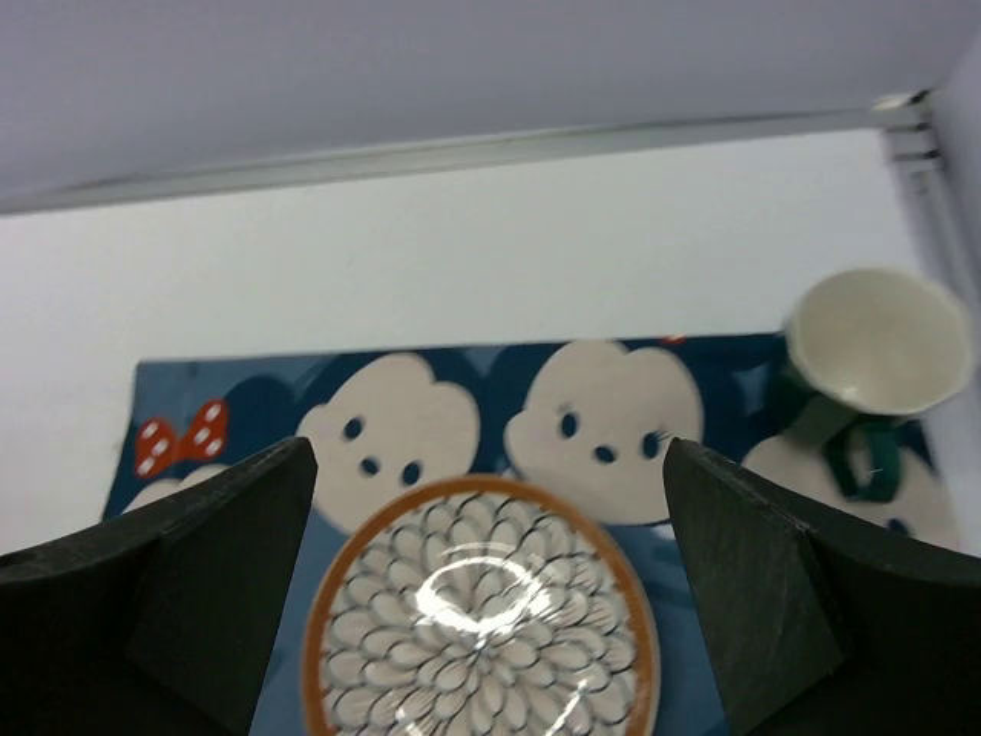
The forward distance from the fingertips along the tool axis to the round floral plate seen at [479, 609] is 1.9 in.
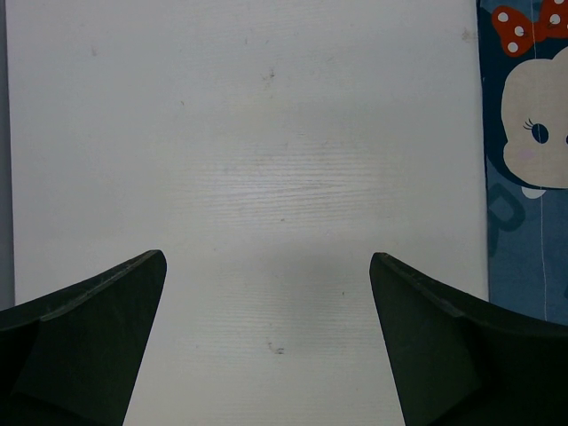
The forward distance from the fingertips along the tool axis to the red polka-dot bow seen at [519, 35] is 10.1 in.
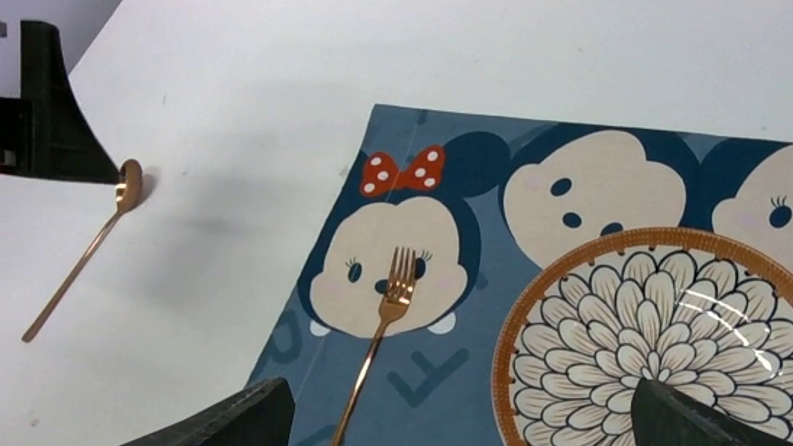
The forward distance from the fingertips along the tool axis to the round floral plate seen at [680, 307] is 6.6 in.
